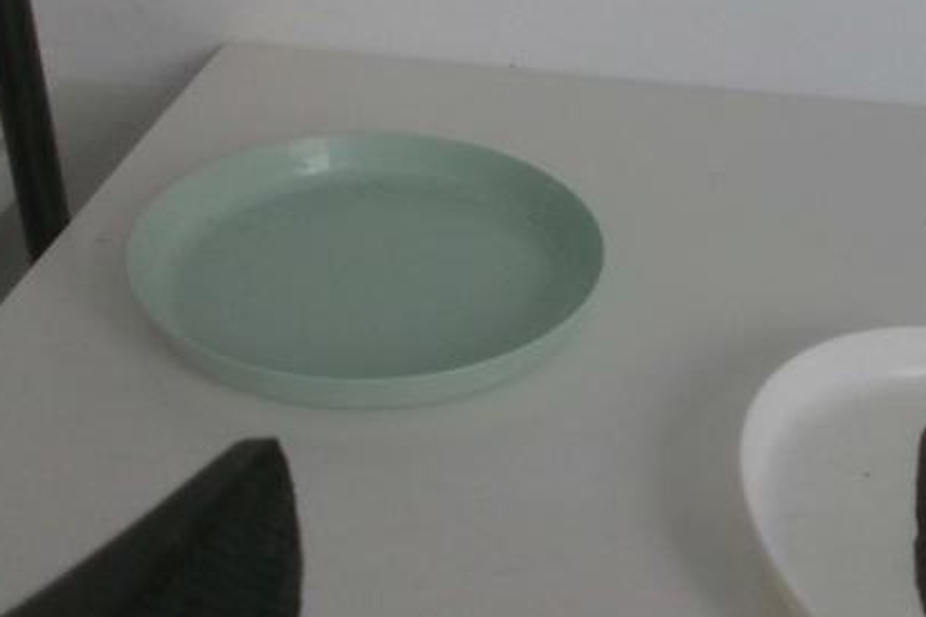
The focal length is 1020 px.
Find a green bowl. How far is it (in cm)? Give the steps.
Location: (363, 264)
Edge pixels: (129, 270), (600, 270)
Apparent span = 600 − 129 = 471 px
True span ≈ 18.3 cm
Distance from the camera = focal length × true span / apparent span = 1020 × 18.3 / 471 = 39.6 cm
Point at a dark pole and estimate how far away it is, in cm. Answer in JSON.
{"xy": [28, 156], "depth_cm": 42.0}
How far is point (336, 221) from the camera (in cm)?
46.0
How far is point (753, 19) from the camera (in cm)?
62.5
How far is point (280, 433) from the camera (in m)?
0.343
